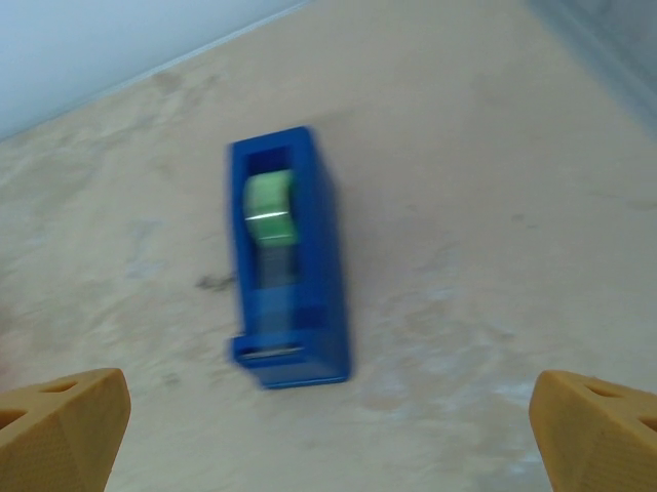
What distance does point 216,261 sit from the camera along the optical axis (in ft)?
1.018

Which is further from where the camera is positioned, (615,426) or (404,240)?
(404,240)

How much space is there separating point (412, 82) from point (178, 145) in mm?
218

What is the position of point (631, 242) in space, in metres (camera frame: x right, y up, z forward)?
(0.186, 0.001, 0.244)

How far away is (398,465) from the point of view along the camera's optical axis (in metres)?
0.224

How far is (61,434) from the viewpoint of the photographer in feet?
0.241

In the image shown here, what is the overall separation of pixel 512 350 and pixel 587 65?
236mm

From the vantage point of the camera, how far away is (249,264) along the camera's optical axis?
234 mm

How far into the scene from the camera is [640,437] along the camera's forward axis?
6.4 centimetres

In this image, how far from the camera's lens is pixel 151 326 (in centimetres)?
29.9

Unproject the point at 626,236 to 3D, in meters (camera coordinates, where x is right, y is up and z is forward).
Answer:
(0.185, 0.004, 0.247)

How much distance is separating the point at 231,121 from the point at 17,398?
329 millimetres

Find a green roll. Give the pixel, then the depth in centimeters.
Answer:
[268,208], 22.2 centimeters

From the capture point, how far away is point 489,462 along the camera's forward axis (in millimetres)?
214

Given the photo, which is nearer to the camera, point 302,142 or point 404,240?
point 302,142

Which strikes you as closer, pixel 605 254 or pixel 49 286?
pixel 605 254

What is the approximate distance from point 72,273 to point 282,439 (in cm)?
23.1

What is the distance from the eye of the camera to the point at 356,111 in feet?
1.119
